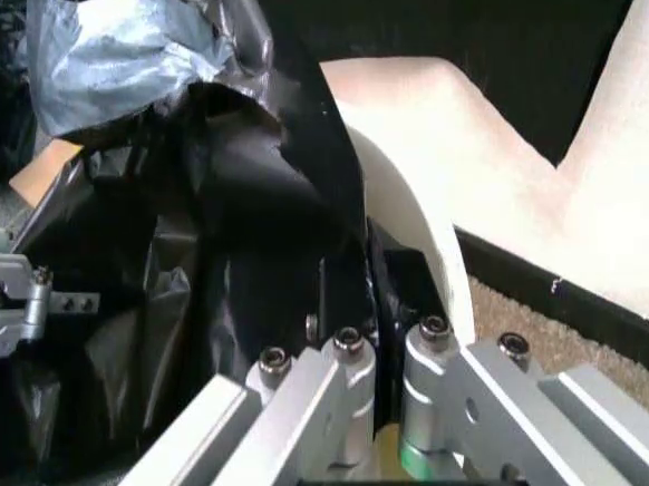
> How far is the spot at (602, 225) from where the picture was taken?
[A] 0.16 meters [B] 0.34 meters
[B] 0.34 meters
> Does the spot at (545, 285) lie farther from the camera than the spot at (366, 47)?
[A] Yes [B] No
[A] Yes
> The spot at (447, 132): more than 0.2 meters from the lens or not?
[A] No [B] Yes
[B] Yes
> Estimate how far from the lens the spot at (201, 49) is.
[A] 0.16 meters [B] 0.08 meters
[A] 0.16 meters
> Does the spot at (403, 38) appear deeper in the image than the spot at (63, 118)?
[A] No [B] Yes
[B] Yes
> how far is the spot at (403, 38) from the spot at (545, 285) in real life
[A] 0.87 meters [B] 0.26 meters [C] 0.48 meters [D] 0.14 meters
[B] 0.26 meters
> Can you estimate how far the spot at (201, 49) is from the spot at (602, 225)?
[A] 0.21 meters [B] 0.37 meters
[B] 0.37 meters
